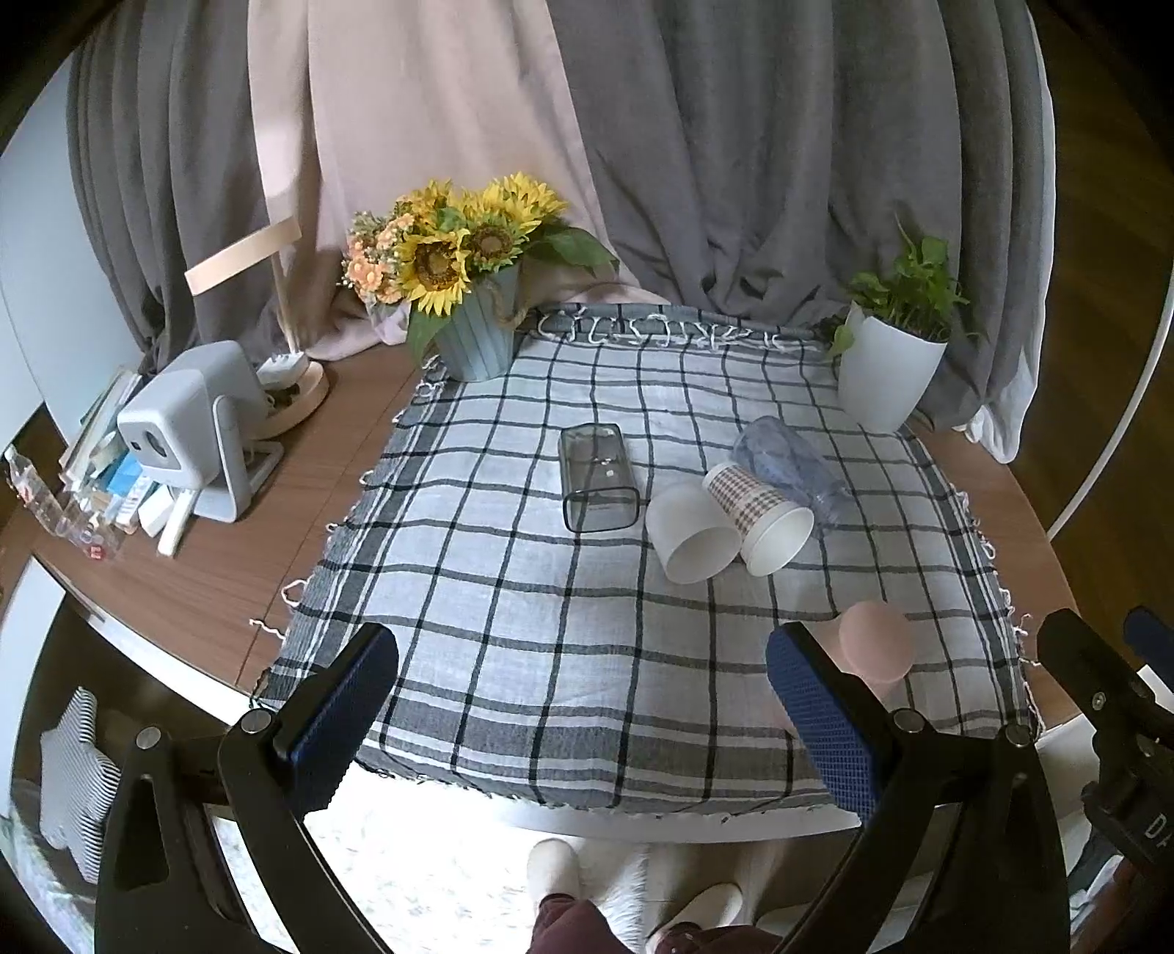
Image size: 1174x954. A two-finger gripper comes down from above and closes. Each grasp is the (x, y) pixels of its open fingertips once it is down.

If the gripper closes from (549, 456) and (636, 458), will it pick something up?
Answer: Yes

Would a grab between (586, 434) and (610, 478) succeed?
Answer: Yes

